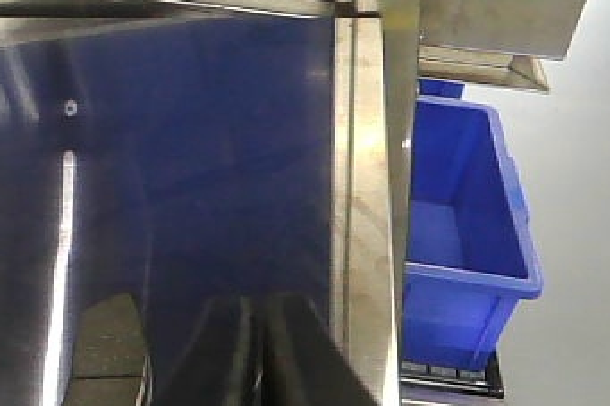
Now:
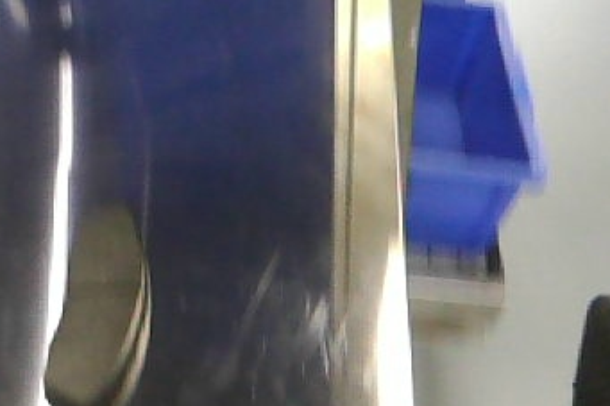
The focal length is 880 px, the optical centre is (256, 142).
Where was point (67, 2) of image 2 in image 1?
[76, 97]
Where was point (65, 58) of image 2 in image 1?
[72, 151]
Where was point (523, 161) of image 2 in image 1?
[519, 270]
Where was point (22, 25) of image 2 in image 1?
[32, 118]
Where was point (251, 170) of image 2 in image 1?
[250, 261]
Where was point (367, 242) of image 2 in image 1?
[363, 334]
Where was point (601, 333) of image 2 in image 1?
on the gripper
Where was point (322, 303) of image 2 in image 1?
hidden
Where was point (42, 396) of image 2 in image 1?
out of view
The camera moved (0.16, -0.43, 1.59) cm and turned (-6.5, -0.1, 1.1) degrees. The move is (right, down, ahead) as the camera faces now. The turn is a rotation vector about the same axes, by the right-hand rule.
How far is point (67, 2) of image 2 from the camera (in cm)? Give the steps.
Same point in image 1: (76, 97)
Lens distortion: small
Without the rotation = (76, 97) rotated by (6.5, 0.1, -1.1) degrees = (74, -1)
Parallax in x = 74 - 67 = 7 px, too small to triangulate
Depth by eye ~ 55.7 cm
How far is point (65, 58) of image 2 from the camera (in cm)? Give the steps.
Same point in image 1: (72, 151)
Lens distortion: small
Without the rotation = (72, 151) rotated by (6.5, 0.1, -1.1) degrees = (72, 54)
Parallax in x = 72 - 65 = 7 px, too small to triangulate
Depth by eye ~ 51.6 cm
